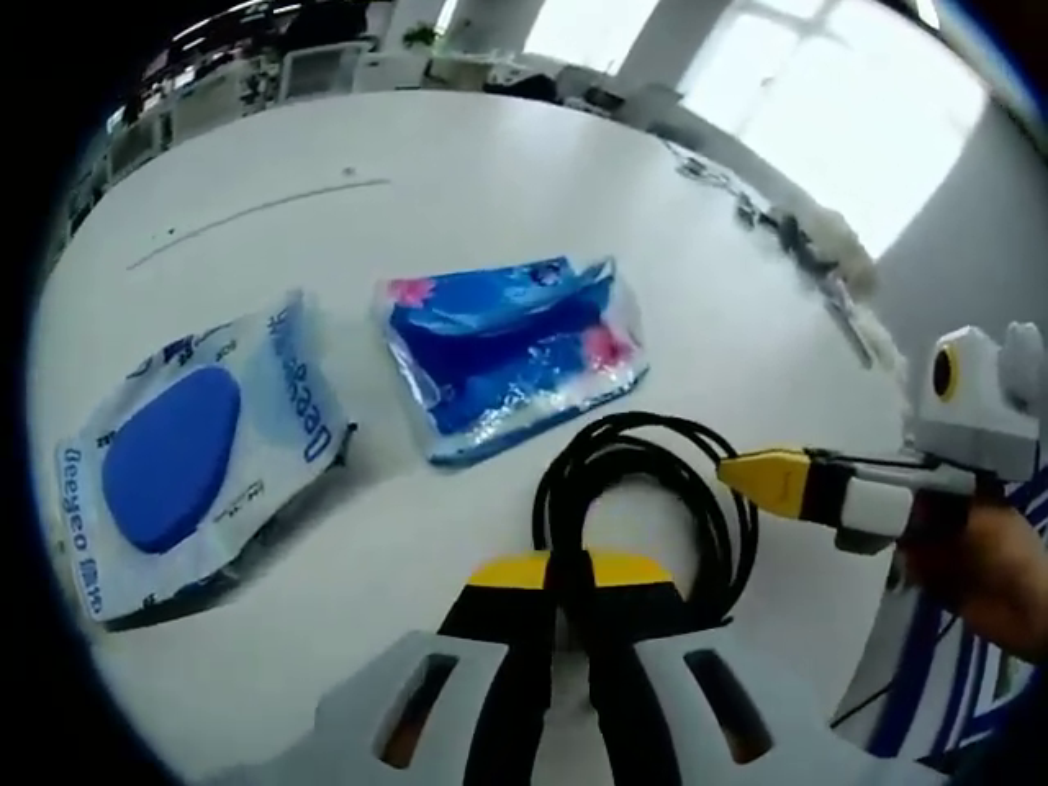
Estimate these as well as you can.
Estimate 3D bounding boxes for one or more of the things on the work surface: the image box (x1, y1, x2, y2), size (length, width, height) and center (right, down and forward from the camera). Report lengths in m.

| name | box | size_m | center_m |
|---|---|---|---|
| blue tissue pack | [378, 257, 647, 467] | [0.143, 0.108, 0.039] | [0.000, -0.039, 0.173] |

